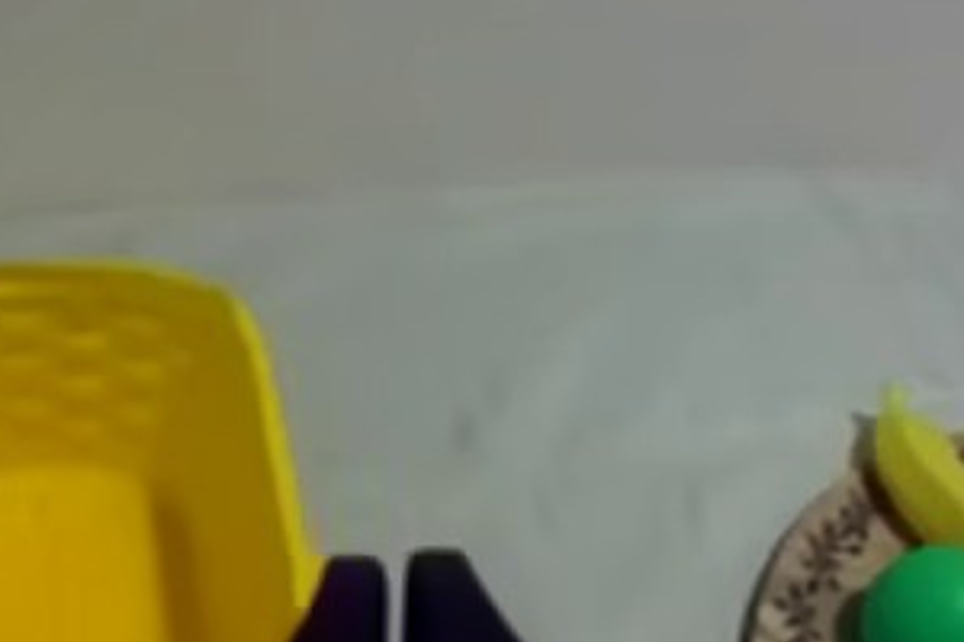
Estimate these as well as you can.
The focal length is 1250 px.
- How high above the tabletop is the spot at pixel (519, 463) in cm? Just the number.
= 0.0
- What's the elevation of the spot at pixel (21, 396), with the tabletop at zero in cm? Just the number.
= 4.6
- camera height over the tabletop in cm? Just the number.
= 44.0
